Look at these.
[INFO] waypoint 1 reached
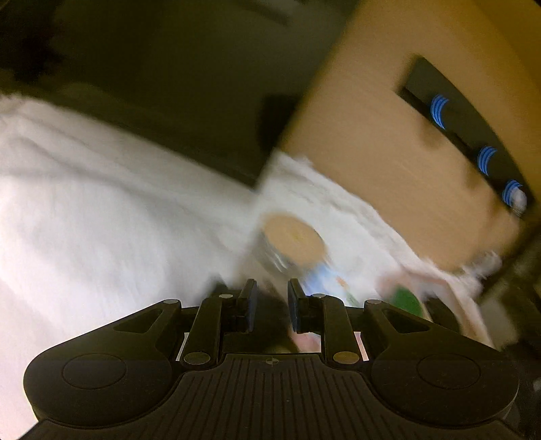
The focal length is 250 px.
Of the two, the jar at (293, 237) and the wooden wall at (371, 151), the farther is the wooden wall.
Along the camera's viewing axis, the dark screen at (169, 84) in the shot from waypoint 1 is 23 cm out.
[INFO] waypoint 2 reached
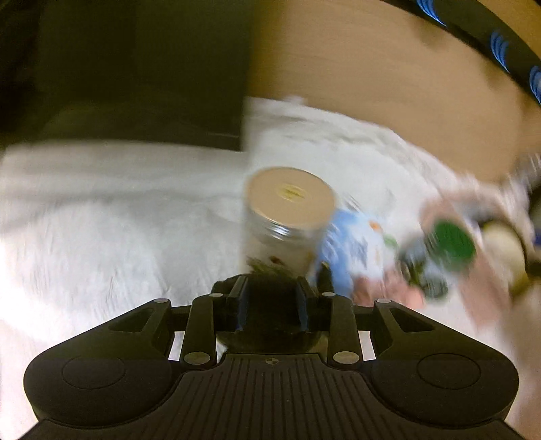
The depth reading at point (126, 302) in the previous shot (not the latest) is 18 cm.
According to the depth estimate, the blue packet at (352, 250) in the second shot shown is 28 cm from the camera.
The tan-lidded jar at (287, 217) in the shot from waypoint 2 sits 17 cm from the camera.
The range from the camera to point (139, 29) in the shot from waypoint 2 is 16 cm.
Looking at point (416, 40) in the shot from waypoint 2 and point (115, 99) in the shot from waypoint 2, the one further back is point (416, 40) in the shot from waypoint 2.
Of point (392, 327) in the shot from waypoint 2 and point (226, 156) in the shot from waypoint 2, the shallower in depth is point (392, 327) in the shot from waypoint 2.
